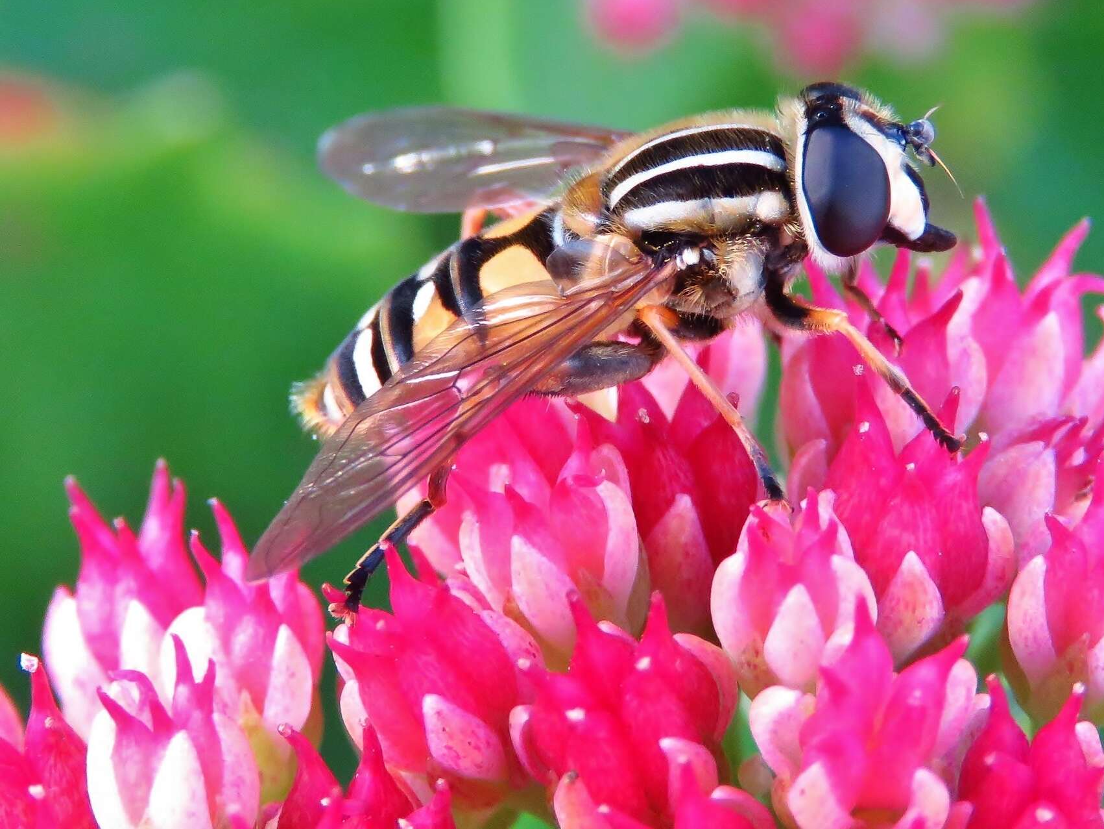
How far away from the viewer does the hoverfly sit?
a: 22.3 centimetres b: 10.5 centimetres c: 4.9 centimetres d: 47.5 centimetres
c
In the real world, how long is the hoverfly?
1.4 centimetres.
